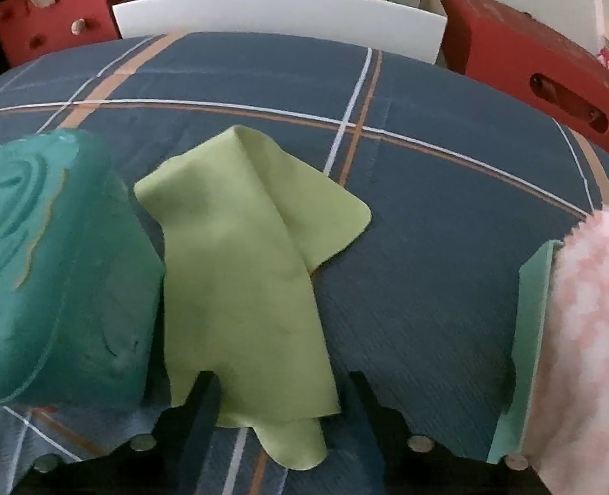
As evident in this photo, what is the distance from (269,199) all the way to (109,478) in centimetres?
11.5

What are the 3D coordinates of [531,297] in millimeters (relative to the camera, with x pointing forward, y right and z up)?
(123, 101, -18)

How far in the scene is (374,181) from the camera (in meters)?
0.174

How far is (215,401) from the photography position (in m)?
0.102

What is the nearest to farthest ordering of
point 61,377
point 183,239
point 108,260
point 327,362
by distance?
point 61,377, point 108,260, point 327,362, point 183,239

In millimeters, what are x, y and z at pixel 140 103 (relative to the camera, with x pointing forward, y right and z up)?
(212, -118, 111)

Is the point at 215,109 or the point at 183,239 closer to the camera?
the point at 183,239

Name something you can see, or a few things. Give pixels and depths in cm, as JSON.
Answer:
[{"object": "lime-green soft cloth", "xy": [250, 278], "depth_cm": 12.9}, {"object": "teal plastic lidded box", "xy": [21, 267], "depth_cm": 5.2}]

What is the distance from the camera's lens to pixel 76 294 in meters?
0.064

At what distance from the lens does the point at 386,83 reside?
0.773ft

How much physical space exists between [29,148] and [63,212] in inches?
1.28

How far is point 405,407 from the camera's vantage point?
11.5 centimetres

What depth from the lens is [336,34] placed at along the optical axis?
1.015 ft

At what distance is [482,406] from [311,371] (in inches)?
3.03

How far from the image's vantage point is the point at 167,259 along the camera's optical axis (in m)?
0.140

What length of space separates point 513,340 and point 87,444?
0.195m

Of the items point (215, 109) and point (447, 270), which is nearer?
point (447, 270)

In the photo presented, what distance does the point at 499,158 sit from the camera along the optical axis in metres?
0.199
